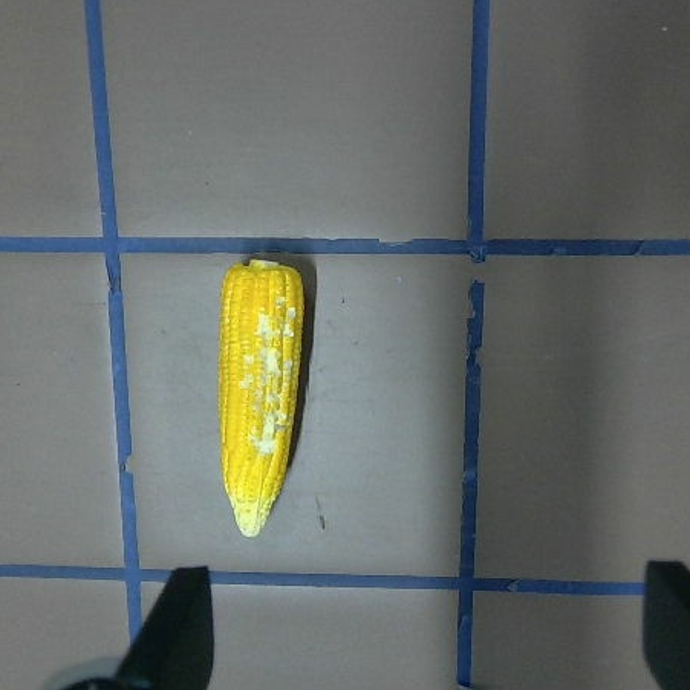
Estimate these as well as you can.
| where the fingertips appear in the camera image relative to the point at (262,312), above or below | below |
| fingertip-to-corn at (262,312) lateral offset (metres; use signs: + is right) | -0.08 |
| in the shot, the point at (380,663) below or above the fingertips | below |
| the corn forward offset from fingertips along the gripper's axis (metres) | 0.27 |
